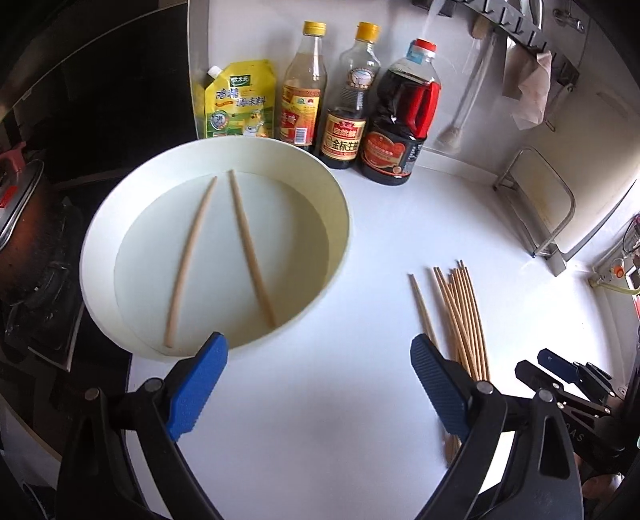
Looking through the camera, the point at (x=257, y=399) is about 7.7in away.
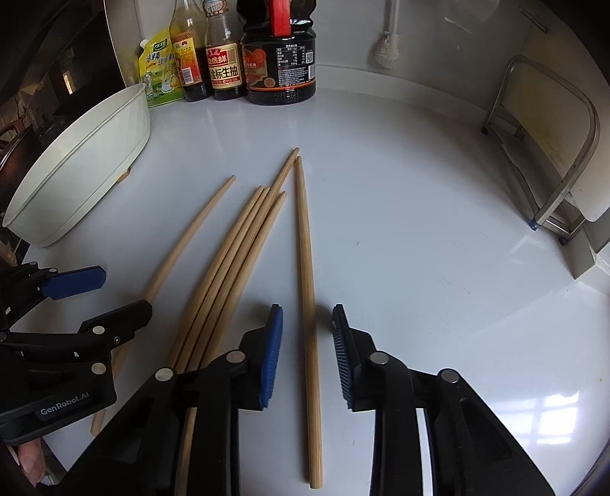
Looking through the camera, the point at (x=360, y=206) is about 6.7in away.
